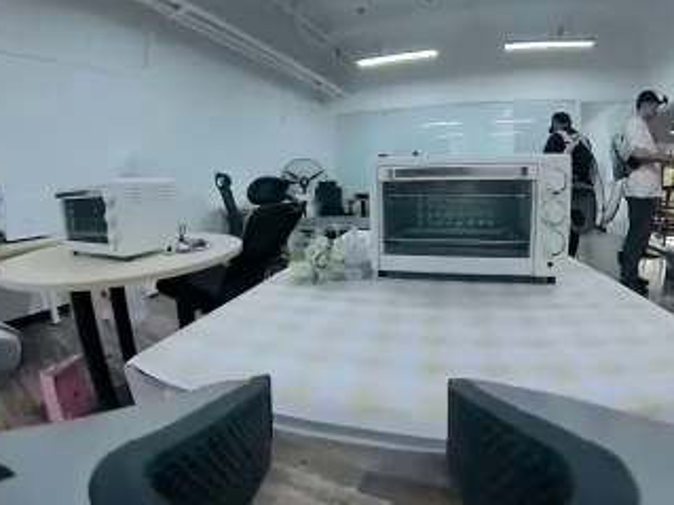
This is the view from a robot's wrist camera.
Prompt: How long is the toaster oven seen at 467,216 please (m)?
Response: about 0.442 m

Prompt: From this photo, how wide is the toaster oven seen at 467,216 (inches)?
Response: about 10.2 in

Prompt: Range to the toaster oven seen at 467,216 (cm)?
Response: about 69.9 cm

